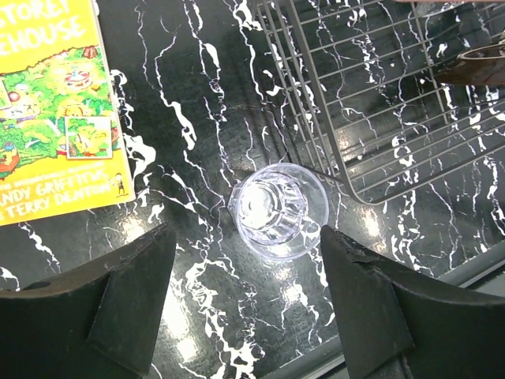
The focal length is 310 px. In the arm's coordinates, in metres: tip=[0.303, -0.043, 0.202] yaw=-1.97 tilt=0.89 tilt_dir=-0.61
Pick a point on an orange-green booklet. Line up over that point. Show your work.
Orange-green booklet: at (55, 110)
Where the gripper would land: (208, 210)
Error right in the picture ≈ -0.141 m
Error up in the picture ≈ 0.092 m
Picture right, in the arm's axes = (cos(yaw), sin(yaw)) = (cos(-1.97), sin(-1.97)) = (-0.389, -0.921)
Picture up, in the arm's axes = (-sin(yaw), cos(yaw)) = (0.921, -0.389)
Move = error right · picture right + error up · picture up = -0.141 · (-0.389, -0.921) + 0.092 · (0.921, -0.389) = (0.140, 0.094) m
Target = tip + move = (0.303, -0.043) + (0.140, 0.094) = (0.443, 0.051) m
Length of the move = √(0.140² + 0.094²) = 0.169 m
Lined up already (within 0.02 m)? 0.169 ≥ 0.02, so no
